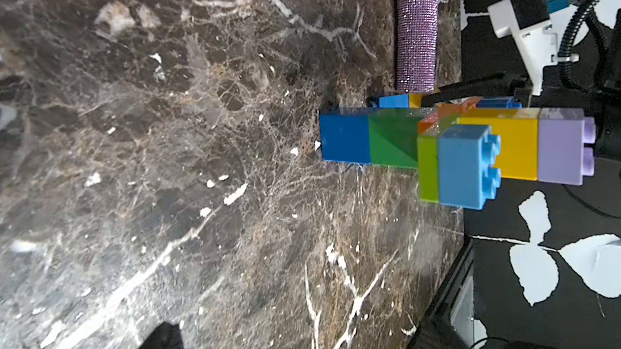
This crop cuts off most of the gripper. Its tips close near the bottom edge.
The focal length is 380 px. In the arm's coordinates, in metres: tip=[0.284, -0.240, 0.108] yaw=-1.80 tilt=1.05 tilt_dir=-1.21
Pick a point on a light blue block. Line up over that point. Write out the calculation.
Light blue block: pixel (470, 146)
Going straight down, the gripper lands at: (97, 263)
Gap right in the image ≈ 0.113 m
Gap up in the image ≈ 0.041 m
Image right, in the arm's axes = (cos(yaw), sin(yaw)) = (cos(-1.80), sin(-1.80)) = (-0.227, -0.974)
Image up, in the arm's axes = (-sin(yaw), cos(yaw)) = (0.974, -0.227)
Move = gap right × image right + gap up × image up = 0.113 × (-0.227, -0.974) + 0.041 × (0.974, -0.227) = (0.014, -0.119) m
Target = tip + move = (0.284, -0.240) + (0.014, -0.119) = (0.298, -0.359) m
Length of the move = √(0.014² + (-0.119)²) = 0.120 m
Already lined up (within 0.02 m)? 0.120 ≥ 0.02, so no
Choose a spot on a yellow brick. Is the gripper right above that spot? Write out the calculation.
Yellow brick: pixel (512, 123)
Going straight down, the gripper lands at: (97, 263)
Gap right in the image ≈ 0.156 m
Gap up in the image ≈ 0.052 m
Image right, in the arm's axes = (cos(yaw), sin(yaw)) = (cos(-1.80), sin(-1.80)) = (-0.227, -0.974)
Image up, in the arm's axes = (-sin(yaw), cos(yaw)) = (0.974, -0.227)
Move = gap right × image right + gap up × image up = 0.156 × (-0.227, -0.974) + 0.052 × (0.974, -0.227) = (0.015, -0.164) m
Target = tip + move = (0.284, -0.240) + (0.015, -0.164) = (0.299, -0.404) m
Length of the move = √(0.015² + (-0.164)²) = 0.165 m
Lined up (within 0.02 m)? 0.165 ≥ 0.02, so no
